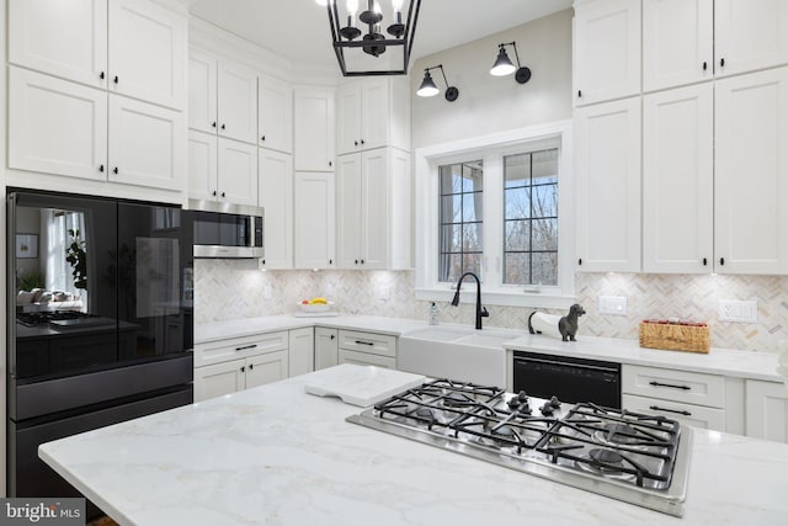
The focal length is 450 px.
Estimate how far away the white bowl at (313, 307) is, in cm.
408.2
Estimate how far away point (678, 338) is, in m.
2.539
